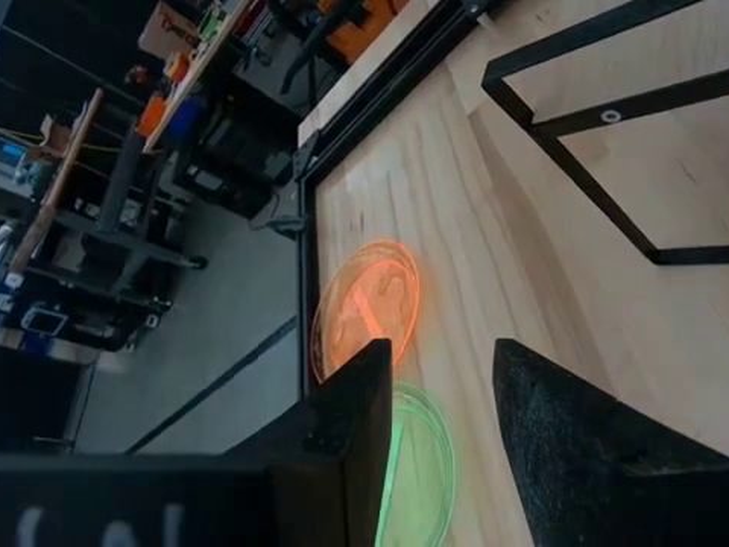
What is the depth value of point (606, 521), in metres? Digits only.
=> 0.058
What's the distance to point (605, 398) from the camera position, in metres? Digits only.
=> 0.072
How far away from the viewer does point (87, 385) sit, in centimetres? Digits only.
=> 449.4
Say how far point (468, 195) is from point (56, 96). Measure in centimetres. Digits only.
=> 492.7
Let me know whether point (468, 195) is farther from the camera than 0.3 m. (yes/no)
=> yes
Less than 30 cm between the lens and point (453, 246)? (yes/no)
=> no
